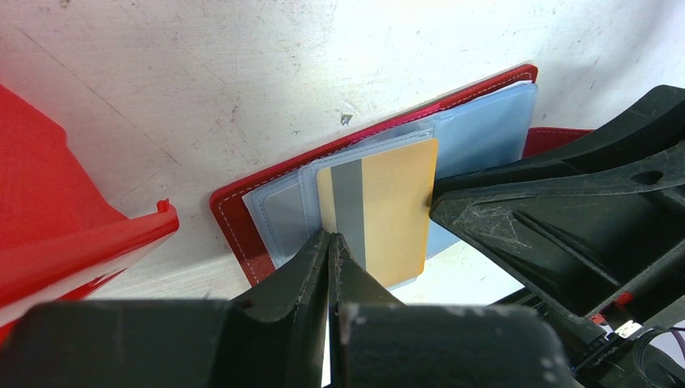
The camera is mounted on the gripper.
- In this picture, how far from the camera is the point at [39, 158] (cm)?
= 6.8
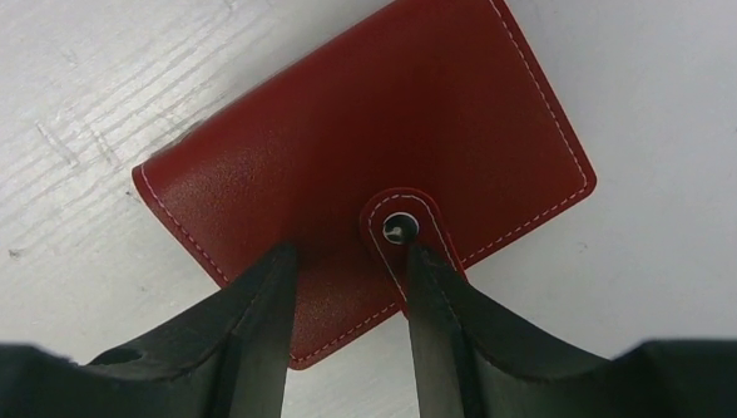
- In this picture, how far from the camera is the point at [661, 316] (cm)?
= 19.3
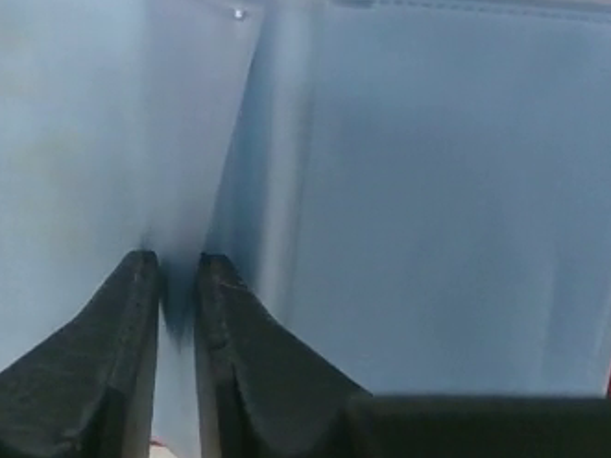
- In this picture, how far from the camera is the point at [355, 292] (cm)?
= 15.1
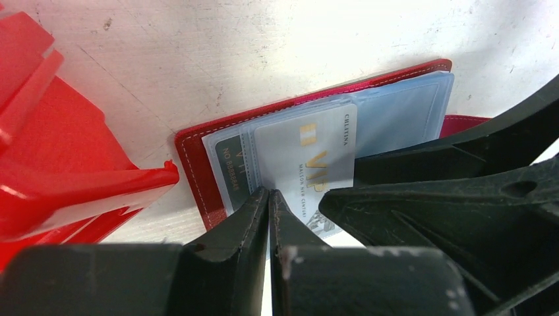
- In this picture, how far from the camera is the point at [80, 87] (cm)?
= 10.1
